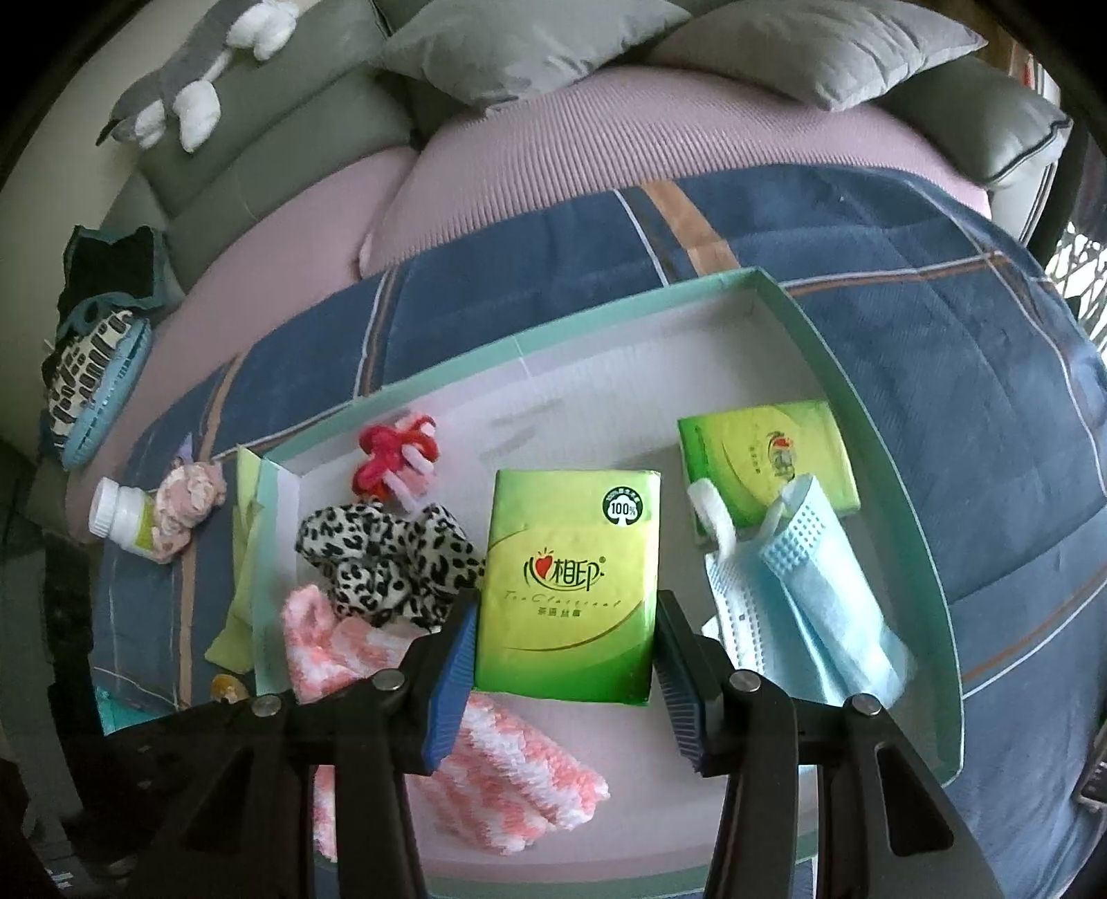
Q: Estimate where the green tissue pack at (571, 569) is relative to the camera in 3D, returning x, y, z in inches with axes x right, y down, z forward.
A: 0.1, 0.8, 4.4
Q: Along the camera axes (x right, y down, z forward), how far is the light blue face mask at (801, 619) from the camera in each direction? Give signed values in inches.
A: 2.8, 1.5, 4.3
